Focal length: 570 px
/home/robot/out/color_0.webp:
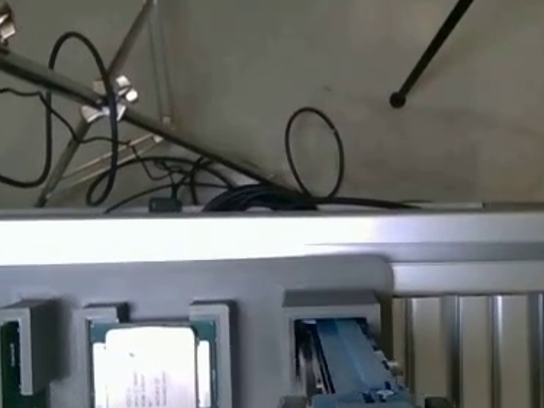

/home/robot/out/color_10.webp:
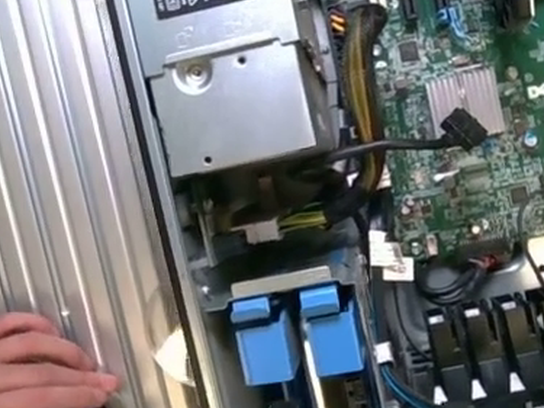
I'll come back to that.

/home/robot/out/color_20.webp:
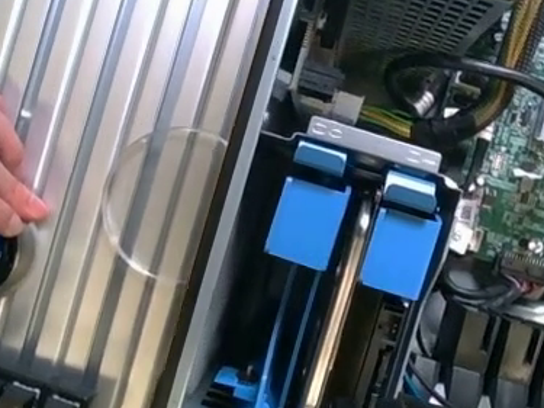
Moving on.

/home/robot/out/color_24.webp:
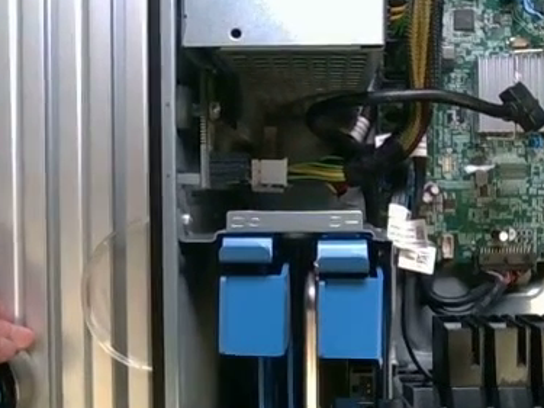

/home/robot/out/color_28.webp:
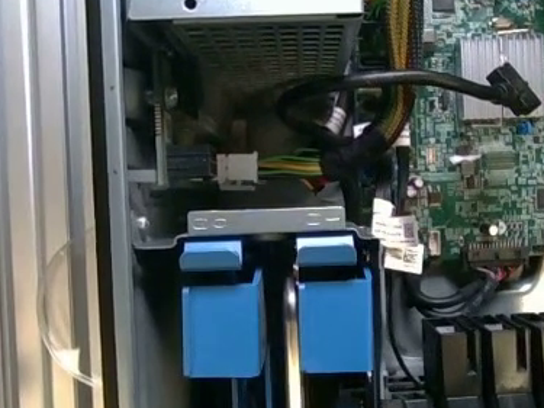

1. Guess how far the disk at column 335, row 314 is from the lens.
0.160 meters
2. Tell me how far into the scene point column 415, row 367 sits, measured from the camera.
0.306 meters
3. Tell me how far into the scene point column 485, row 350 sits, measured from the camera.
0.224 meters
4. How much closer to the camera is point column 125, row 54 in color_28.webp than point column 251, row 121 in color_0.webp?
0.950 meters
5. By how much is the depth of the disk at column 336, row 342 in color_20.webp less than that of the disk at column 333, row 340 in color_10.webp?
0.059 meters
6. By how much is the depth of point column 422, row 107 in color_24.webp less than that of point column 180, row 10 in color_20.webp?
0.113 meters
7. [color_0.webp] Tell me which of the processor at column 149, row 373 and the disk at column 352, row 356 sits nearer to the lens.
the disk
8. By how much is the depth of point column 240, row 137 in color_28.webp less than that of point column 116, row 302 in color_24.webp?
0.063 meters
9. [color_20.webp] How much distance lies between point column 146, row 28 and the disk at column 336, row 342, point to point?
0.245 meters
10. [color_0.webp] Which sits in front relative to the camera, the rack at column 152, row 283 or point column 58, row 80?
the rack at column 152, row 283
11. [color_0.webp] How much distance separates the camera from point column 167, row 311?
0.256 meters
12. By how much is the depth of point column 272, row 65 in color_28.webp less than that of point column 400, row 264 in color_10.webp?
0.116 meters
